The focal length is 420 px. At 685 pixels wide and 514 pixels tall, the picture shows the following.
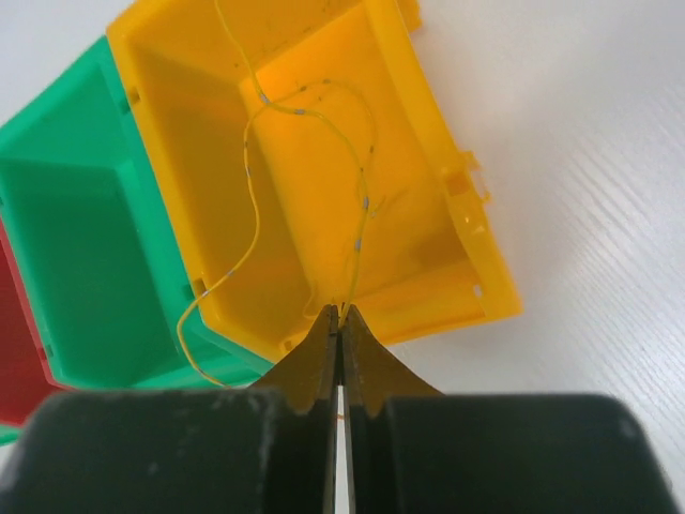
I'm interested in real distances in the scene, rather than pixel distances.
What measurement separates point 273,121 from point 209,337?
4.96 inches

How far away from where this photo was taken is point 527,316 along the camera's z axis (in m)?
0.198

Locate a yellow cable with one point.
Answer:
(256, 203)

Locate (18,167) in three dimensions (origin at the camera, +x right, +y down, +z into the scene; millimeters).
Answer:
(-189, -55, 240)

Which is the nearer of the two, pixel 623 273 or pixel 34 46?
pixel 623 273

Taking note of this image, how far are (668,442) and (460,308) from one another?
11.1 cm

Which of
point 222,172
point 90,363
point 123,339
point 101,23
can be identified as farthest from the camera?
point 101,23

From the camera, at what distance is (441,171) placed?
0.437 feet

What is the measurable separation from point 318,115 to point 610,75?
0.439 ft

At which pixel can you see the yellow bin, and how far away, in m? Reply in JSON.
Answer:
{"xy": [310, 118], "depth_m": 0.226}

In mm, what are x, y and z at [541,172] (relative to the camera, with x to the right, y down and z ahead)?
(89, -41, 187)

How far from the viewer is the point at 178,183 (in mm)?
177

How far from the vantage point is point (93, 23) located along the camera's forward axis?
0.295 m

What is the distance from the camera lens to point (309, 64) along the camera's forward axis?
0.729 feet

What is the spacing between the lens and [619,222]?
177 millimetres

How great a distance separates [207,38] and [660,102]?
0.198 m

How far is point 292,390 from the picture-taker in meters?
0.075

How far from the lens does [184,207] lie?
0.579ft

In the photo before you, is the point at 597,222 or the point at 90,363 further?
the point at 90,363
